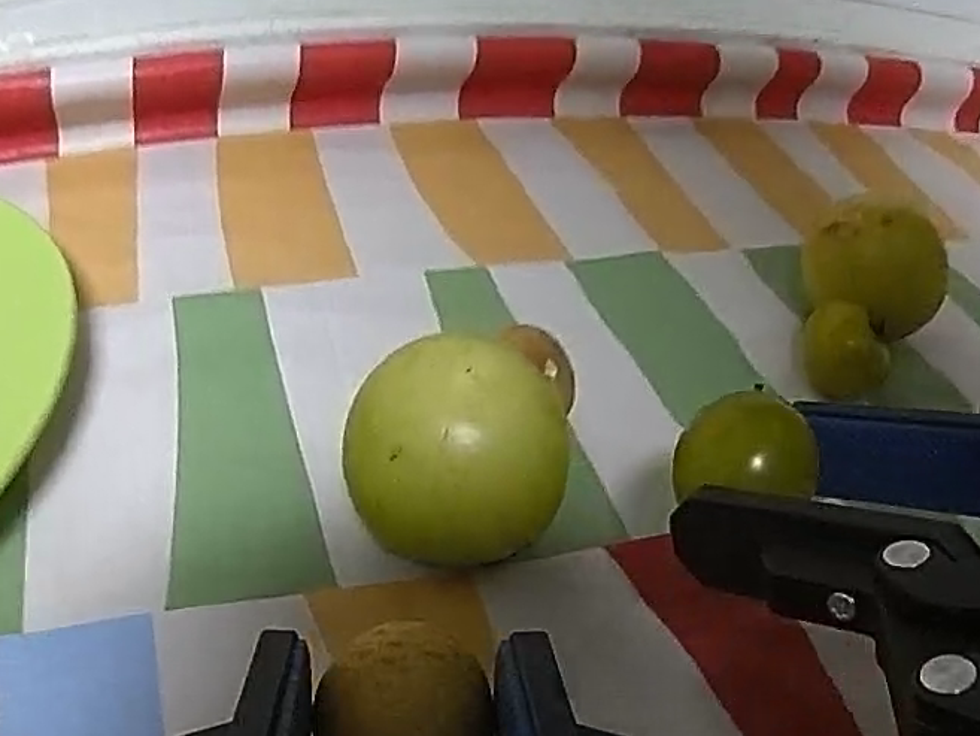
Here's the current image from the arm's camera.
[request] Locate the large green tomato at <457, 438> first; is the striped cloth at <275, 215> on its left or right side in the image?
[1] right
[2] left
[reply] [2] left
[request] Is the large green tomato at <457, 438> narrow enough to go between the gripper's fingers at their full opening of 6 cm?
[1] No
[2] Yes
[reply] [2] Yes
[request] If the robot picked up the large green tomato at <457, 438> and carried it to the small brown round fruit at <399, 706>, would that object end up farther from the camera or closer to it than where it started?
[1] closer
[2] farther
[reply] [1] closer
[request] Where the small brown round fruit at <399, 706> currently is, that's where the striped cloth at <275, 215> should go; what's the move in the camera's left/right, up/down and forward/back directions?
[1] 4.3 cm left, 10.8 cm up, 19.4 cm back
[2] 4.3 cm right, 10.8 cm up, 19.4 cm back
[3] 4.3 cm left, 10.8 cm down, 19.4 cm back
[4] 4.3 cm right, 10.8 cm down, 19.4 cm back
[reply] [4] 4.3 cm right, 10.8 cm down, 19.4 cm back
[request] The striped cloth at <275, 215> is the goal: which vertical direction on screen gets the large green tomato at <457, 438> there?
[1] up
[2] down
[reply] [1] up
